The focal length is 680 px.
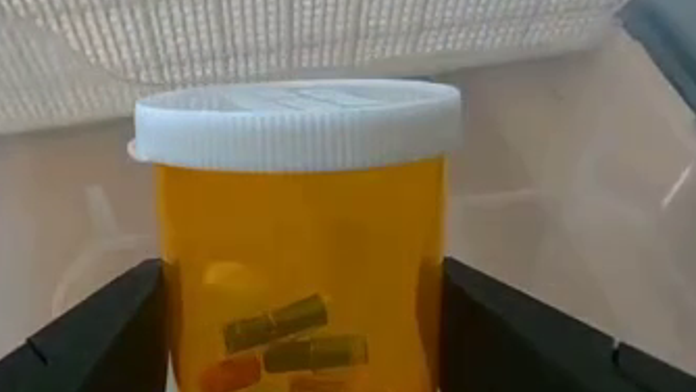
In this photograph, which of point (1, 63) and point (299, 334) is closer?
point (299, 334)

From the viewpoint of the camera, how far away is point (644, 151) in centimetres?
23.7

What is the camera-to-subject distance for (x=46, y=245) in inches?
7.79

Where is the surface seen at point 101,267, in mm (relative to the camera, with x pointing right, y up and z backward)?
(-74, -22, -195)

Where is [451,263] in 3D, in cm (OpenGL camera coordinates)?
(1.5, -1.0, -10.6)

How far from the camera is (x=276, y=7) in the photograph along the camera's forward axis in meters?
0.21

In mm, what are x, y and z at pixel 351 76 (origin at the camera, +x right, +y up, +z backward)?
(0, 43, -240)

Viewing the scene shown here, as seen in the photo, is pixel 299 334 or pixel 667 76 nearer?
pixel 299 334

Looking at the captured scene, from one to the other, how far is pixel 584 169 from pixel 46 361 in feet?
0.65

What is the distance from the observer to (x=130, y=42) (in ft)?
0.66

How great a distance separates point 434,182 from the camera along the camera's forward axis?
94 mm

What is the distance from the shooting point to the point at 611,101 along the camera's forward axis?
25.0 cm

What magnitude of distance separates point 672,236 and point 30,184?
7.91 inches

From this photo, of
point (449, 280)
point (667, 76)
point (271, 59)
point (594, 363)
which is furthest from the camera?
point (667, 76)

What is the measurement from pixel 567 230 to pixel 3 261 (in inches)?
6.76

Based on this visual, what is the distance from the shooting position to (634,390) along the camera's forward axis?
6.9 cm

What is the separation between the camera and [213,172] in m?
0.08

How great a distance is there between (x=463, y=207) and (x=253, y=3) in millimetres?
91

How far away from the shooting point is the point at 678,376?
7.4 cm

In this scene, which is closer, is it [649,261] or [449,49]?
[649,261]

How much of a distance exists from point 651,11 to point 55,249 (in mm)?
236

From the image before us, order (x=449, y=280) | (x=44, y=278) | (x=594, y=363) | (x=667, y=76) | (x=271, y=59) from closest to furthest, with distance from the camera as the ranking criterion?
(x=594, y=363) → (x=449, y=280) → (x=44, y=278) → (x=271, y=59) → (x=667, y=76)
